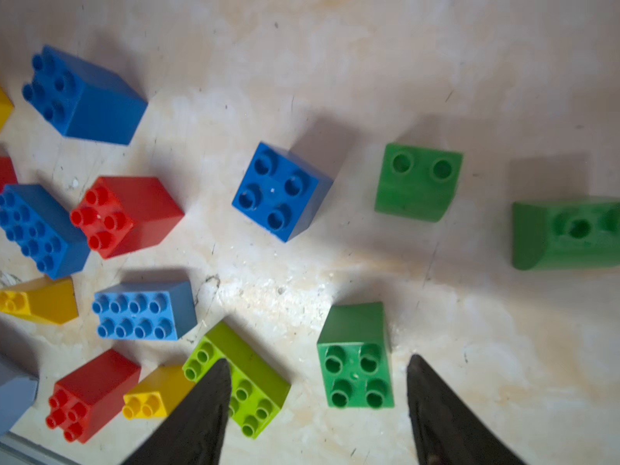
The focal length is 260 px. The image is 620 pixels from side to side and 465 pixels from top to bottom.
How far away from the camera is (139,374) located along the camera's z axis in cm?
20.9

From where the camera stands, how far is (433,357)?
0.489 ft

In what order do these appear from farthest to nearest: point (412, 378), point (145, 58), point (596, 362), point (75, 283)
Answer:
point (75, 283), point (145, 58), point (596, 362), point (412, 378)

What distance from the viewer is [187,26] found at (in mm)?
155

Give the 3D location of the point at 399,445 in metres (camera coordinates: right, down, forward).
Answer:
(0.056, 0.124, 0.163)

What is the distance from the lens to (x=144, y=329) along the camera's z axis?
0.170 m

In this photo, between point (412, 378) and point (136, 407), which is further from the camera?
point (136, 407)

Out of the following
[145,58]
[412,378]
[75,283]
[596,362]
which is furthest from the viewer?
[75,283]

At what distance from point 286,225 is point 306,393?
0.118m

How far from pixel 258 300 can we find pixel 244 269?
0.021m

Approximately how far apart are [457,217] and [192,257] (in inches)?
6.51

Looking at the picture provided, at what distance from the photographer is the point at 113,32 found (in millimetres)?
169

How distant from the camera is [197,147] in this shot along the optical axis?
16.6 cm

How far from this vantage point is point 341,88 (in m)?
0.139

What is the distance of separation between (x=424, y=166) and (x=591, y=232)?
6.4cm

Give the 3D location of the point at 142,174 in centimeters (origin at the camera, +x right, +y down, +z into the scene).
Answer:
(-11.5, -3.7, 18.0)

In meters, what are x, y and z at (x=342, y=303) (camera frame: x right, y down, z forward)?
(0.020, 0.040, 0.158)

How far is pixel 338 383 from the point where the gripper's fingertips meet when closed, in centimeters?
3.2

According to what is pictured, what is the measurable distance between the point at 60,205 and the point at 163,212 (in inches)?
4.31

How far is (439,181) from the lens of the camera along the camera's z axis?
0.105 metres

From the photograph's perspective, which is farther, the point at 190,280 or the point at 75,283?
the point at 75,283

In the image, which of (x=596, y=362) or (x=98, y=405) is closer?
(x=596, y=362)

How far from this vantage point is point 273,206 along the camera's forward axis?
0.118 metres

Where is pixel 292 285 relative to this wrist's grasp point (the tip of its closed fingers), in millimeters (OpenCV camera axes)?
(-13, -18, 69)

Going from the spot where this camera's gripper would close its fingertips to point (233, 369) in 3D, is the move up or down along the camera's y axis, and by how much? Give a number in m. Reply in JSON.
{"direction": "down", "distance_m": 0.030}

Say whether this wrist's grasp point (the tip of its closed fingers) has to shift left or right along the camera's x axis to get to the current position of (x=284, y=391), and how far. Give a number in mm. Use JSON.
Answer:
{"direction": "left", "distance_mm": 19}

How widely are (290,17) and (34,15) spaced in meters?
0.190
